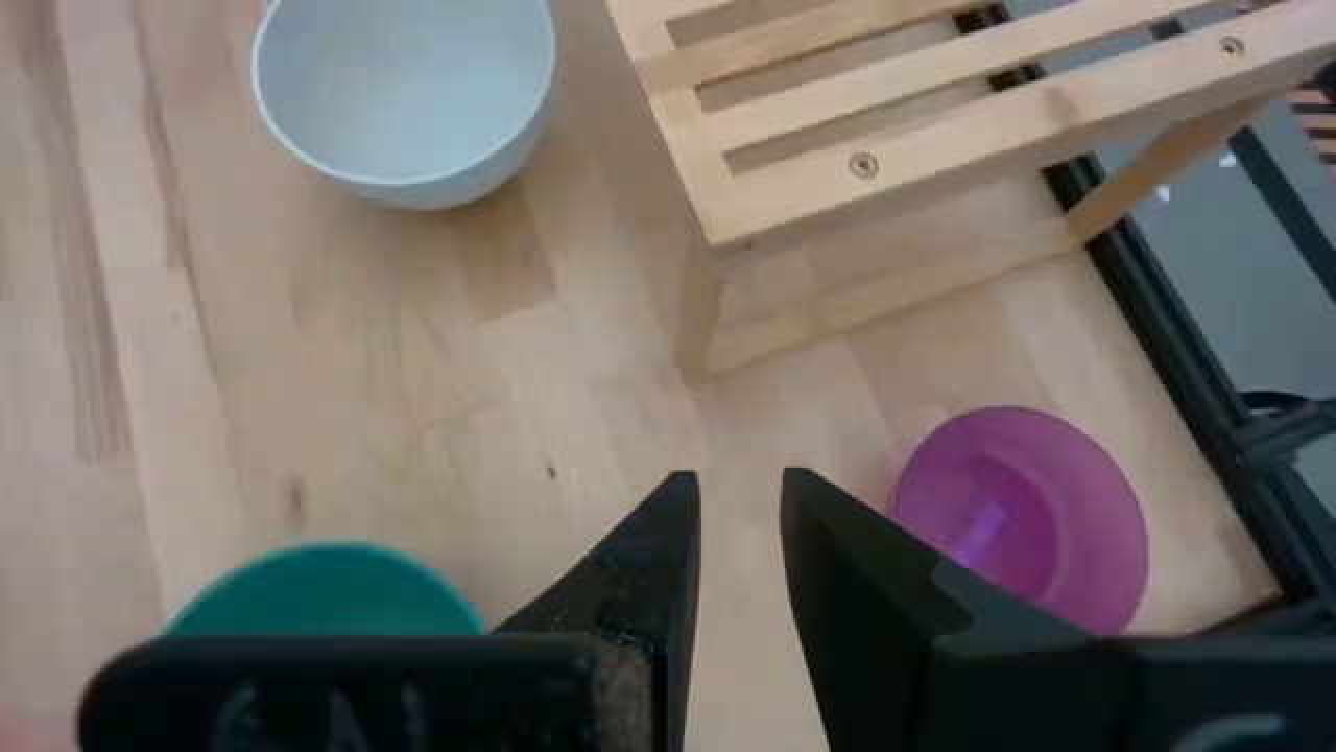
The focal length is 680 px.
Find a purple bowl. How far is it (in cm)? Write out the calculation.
Position in the image: (1021, 521)
Endpoints: (919, 447), (1147, 561)
Apparent size = √((1147 - 919)² + (561 - 447)²) = 255 px
Real size ≈ 12.7 cm
Depth = focal length · real size / apparent size = 680 · 12.7 / 255 = 33.9 cm
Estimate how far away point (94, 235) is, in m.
0.38
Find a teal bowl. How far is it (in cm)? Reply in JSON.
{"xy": [324, 590], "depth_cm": 31.5}
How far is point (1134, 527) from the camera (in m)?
0.35
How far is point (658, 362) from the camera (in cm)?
36.8
